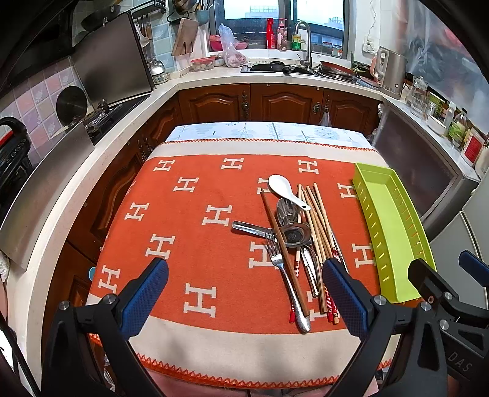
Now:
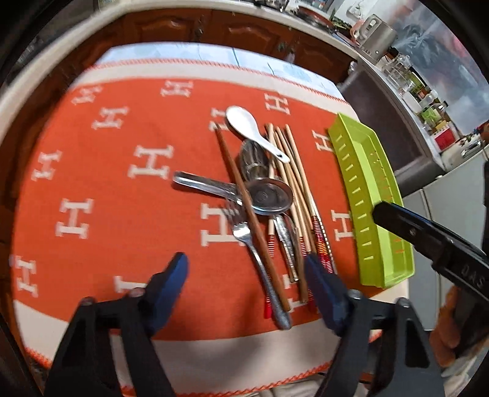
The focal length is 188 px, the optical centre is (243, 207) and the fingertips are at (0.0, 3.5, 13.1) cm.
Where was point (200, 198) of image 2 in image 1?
[249, 238]
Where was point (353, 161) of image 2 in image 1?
[369, 201]
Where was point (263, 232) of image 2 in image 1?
[291, 259]
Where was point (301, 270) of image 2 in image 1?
[321, 289]
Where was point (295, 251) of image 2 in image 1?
[316, 274]
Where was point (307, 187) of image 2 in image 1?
[328, 227]
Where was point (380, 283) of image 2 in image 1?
[394, 298]
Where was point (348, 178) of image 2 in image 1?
[368, 216]
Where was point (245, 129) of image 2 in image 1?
[281, 190]
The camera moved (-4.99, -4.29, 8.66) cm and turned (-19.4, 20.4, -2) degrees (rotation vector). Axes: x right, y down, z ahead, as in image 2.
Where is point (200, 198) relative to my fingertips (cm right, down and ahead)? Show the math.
Same point in image 1: (249, 238)
Lens distortion: small
With the camera's turn undone = (249, 238) rotated by (19.4, -20.4, 2) degrees = (179, 172)
Shift in y = 172 - 198 = -26 px
Pixels from centre = 172 - 207 = -35 px
Depth = (focal length * move down - pixels from centre * move ahead) / shift = (188 * (-4.29) - (-35) * 8.66) / (-26) = (-806.52 - (-303.1)) / (-26) = -503.42 / (-26) = 19.4 cm
Right of the camera ≈ -4.6 cm
Down from the camera ≈ -0.9 cm
Offset = (right, down, depth) - fingertips = (-4.6, -0.9, 19.4) - (0.0, 3.5, 13.1) = (-4.6, -4.4, 6.3) cm
Would closing now pinch that exact spot? no
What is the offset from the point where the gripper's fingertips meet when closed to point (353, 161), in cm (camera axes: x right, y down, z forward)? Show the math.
Same point in image 1: (369, 201)
Lens distortion: too large to triangulate
Estimated depth ≈ 25.3 cm
Right of the camera ≈ 17.3 cm
Down from the camera ≈ -7.3 cm
Offset = (right, down, depth) - fingertips = (17.3, -7.3, 25.3) - (0.0, 3.5, 13.1) = (17.3, -10.8, 12.2) cm
Would closing now pinch that exact spot? no
